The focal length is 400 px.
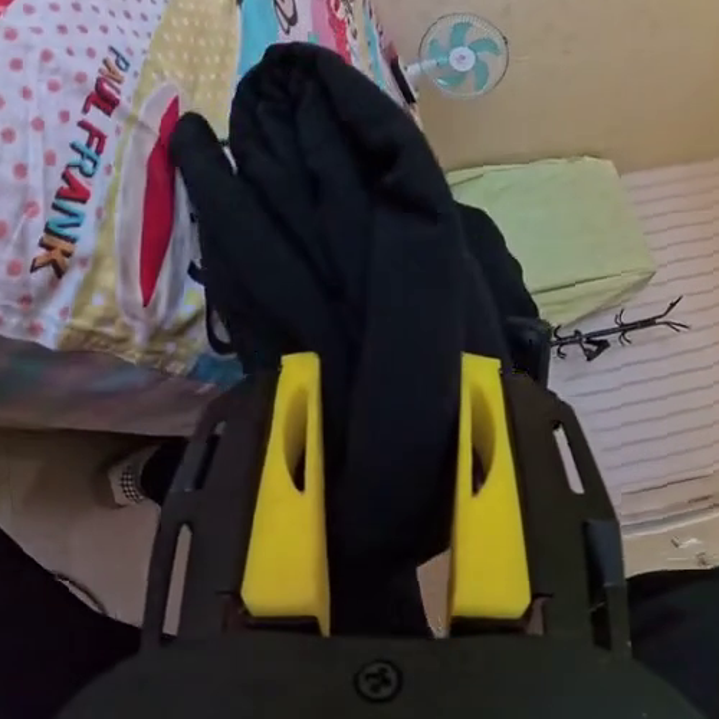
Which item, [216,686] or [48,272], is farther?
[48,272]

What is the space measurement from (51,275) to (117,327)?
0.059 m

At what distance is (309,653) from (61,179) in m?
0.252

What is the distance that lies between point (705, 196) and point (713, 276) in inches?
22.52

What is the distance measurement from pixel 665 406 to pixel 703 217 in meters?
1.295

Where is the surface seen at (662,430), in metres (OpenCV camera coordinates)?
(1.859, 0.439, 2.040)

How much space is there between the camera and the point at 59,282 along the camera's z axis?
7.73 inches

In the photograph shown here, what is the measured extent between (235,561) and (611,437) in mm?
2646

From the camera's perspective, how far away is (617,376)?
7.069 ft

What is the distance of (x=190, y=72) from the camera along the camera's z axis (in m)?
0.295

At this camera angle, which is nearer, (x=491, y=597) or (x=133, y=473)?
(x=491, y=597)

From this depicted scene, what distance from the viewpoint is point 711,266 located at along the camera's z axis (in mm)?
1942

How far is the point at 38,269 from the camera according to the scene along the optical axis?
0.593 feet

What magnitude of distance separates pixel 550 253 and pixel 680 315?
0.995 m

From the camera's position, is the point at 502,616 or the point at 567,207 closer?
the point at 502,616

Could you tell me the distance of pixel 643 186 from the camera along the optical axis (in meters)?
2.122

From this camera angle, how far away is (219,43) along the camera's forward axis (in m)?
0.341

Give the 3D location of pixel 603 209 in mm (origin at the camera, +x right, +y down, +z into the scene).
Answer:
(1406, -891, 2005)

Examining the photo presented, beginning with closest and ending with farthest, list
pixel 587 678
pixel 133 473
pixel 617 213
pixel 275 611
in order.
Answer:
1. pixel 587 678
2. pixel 275 611
3. pixel 133 473
4. pixel 617 213

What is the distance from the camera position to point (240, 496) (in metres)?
0.078

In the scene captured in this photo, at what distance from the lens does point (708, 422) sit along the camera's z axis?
1.924 metres

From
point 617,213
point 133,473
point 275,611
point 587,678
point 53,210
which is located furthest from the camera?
point 617,213

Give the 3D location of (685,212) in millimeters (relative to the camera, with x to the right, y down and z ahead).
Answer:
(2107, -987, 2009)
